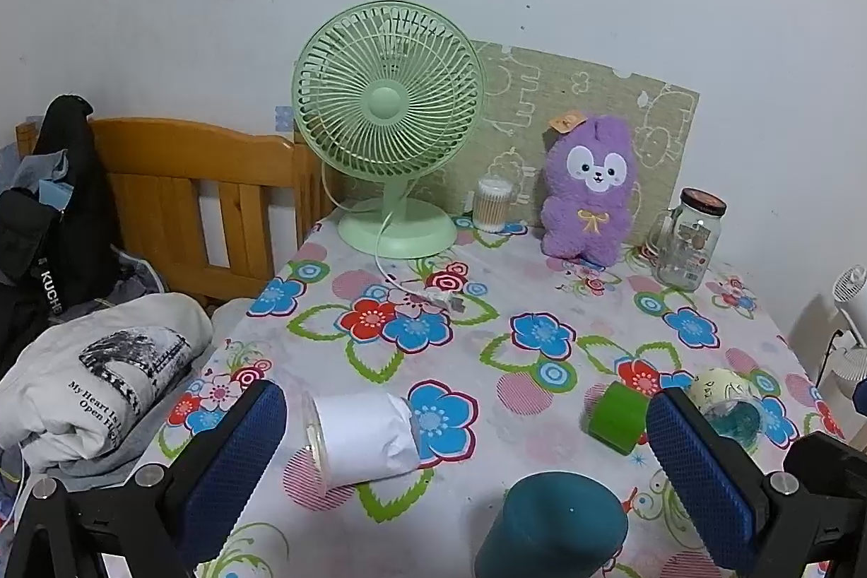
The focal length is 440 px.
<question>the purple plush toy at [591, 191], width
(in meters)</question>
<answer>0.129 m</answer>
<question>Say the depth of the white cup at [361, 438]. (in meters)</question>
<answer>0.263 m</answer>
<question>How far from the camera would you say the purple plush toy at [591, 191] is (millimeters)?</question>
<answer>603 mm</answer>
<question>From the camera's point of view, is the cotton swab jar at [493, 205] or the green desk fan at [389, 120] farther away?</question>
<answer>The cotton swab jar</answer>
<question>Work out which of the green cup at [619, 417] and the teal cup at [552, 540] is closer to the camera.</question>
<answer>The teal cup</answer>
